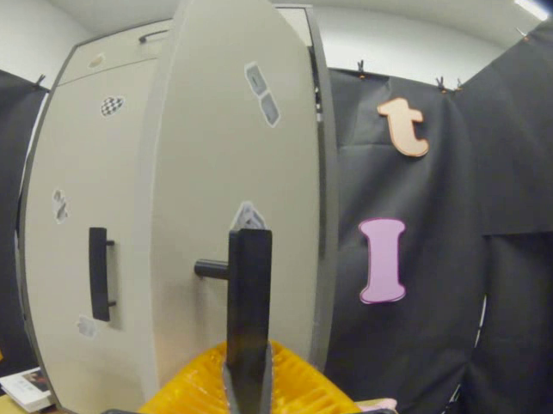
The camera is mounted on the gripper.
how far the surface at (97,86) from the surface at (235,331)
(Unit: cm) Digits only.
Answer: 51.7
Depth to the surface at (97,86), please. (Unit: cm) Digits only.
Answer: 37.9
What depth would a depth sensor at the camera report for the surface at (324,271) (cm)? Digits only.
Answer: 32.3
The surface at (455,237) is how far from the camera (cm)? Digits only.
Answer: 85.8
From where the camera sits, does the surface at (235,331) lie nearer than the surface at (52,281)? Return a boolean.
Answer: True
